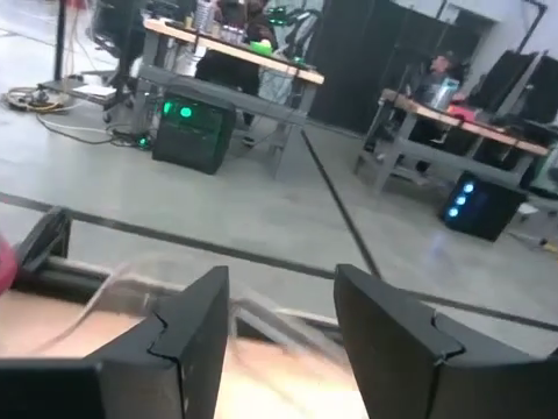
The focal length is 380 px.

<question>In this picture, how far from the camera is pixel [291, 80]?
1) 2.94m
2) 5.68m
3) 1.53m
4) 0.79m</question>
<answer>1) 2.94m</answer>
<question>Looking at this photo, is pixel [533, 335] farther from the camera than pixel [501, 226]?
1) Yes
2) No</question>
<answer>2) No</answer>
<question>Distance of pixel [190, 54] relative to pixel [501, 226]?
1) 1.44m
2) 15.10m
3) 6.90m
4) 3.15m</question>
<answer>4) 3.15m</answer>
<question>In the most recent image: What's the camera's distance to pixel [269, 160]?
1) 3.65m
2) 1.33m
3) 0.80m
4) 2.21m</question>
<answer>1) 3.65m</answer>
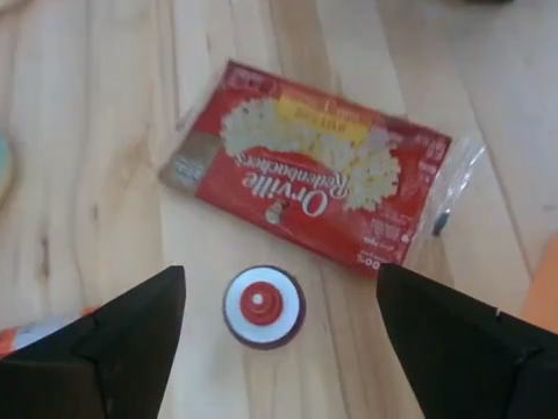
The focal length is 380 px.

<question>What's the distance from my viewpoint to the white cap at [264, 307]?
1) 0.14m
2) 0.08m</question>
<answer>1) 0.14m</answer>
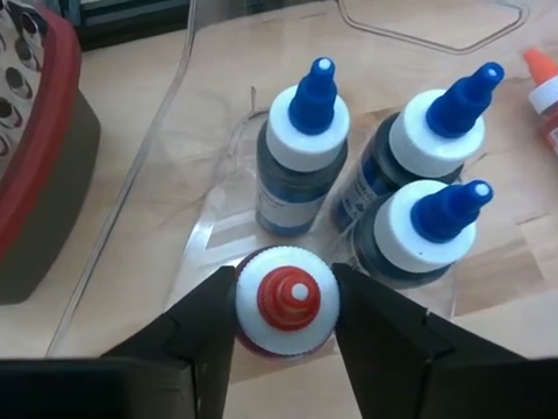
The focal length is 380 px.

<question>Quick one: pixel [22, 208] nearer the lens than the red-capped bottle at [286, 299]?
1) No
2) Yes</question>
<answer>1) No</answer>
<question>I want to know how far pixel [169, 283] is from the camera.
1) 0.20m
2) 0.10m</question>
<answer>1) 0.20m</answer>
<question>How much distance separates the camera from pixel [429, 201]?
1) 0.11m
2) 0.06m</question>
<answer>1) 0.11m</answer>
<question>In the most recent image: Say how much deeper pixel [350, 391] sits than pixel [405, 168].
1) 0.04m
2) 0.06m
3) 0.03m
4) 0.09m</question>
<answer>2) 0.06m</answer>
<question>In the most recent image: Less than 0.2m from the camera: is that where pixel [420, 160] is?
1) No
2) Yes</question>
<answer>2) Yes</answer>
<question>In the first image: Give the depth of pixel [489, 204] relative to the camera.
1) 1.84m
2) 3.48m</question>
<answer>2) 3.48m</answer>
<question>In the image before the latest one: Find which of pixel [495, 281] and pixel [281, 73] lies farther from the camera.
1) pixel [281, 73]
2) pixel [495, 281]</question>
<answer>1) pixel [281, 73]</answer>
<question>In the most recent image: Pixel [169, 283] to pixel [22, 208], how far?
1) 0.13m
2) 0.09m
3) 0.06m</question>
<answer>2) 0.09m</answer>
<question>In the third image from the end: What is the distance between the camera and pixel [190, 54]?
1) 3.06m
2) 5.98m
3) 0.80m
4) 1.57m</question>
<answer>1) 3.06m</answer>
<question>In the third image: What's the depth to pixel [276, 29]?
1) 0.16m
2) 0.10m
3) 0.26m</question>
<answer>3) 0.26m</answer>
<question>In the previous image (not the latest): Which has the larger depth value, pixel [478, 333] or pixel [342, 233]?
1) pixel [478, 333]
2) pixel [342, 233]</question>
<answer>2) pixel [342, 233]</answer>
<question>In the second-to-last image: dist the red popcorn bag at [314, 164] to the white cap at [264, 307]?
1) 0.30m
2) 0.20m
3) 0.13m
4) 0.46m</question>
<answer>3) 0.13m</answer>
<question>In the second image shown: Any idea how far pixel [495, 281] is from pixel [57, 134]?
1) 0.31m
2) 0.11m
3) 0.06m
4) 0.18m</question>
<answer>1) 0.31m</answer>
